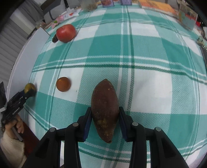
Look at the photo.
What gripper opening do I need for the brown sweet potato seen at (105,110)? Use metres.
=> About 0.036 m.
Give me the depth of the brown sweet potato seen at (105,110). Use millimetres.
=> About 94 mm.
